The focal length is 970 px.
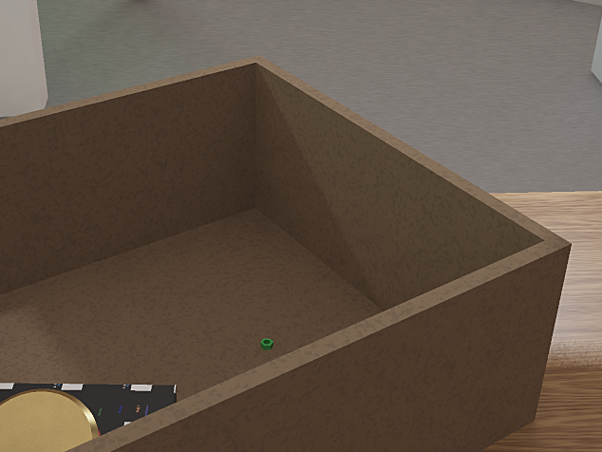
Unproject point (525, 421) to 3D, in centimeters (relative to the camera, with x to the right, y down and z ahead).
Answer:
(17.7, 15.4, 77.4)

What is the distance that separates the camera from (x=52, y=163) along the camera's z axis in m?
0.86

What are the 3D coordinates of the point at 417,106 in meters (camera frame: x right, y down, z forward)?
(0.341, -0.349, 2.842)

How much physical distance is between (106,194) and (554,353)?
432 mm

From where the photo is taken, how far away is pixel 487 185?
2.47 meters

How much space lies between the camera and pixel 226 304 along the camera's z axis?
892 mm

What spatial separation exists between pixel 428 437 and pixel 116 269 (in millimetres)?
374

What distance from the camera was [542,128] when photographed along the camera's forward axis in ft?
9.01

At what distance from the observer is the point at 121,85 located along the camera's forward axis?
290.7cm

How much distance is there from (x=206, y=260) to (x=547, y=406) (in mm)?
350

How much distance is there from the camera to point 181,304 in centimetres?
89.0

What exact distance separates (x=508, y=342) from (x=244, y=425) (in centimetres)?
22.9

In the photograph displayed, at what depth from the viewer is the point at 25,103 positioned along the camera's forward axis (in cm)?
269.1

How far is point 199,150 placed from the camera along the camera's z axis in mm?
954

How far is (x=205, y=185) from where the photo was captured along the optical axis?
3.213ft

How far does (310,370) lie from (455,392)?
0.507 feet

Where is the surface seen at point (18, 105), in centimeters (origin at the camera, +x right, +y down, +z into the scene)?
(-78.8, -33.5, 269.2)
